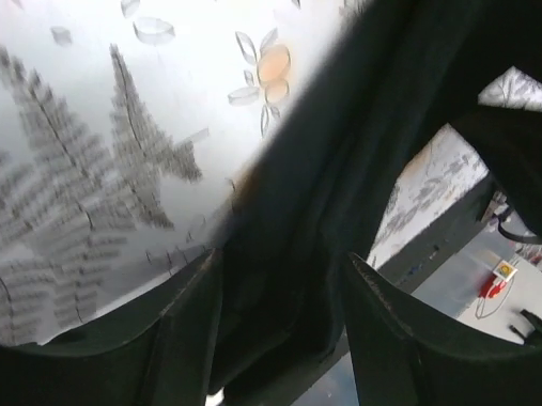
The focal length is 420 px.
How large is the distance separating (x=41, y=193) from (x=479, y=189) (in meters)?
0.362

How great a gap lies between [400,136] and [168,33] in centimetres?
9.2

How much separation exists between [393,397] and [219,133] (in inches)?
3.41

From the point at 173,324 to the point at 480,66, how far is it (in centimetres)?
15.9

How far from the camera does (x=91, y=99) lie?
97mm

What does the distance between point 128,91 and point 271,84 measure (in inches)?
1.81

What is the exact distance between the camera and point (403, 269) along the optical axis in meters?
0.354

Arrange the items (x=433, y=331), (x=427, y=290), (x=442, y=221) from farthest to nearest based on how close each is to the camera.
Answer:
(x=427, y=290) > (x=442, y=221) > (x=433, y=331)

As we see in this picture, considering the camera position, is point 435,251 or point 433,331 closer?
point 433,331

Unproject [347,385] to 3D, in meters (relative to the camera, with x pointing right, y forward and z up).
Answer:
(0.089, 0.475, -0.210)

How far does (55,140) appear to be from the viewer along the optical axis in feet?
0.319

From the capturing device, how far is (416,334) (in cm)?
7.4

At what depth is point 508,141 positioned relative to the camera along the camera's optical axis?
0.185 meters

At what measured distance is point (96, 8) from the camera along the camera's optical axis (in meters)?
0.087

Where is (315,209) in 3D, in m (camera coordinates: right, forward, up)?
(0.018, 0.165, -0.003)

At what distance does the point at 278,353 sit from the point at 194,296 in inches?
4.12

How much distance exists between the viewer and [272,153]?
15.1 cm

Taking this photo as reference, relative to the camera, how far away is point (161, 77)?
105mm

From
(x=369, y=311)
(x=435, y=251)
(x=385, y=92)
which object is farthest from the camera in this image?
(x=435, y=251)

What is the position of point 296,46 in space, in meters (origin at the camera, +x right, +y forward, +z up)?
(0.008, 0.129, 0.048)

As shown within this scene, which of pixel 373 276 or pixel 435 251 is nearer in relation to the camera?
pixel 373 276

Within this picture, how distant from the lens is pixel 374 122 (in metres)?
0.153

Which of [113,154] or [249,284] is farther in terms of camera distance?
[249,284]
